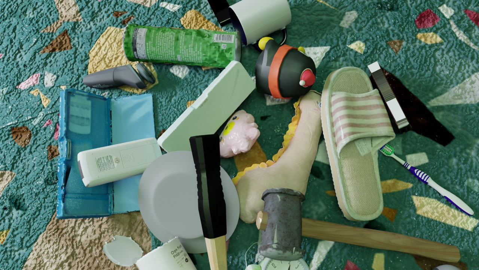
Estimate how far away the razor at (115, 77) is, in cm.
67.4
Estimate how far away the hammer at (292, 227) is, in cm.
51.4
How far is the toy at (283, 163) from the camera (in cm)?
59.2
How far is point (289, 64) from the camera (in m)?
0.56
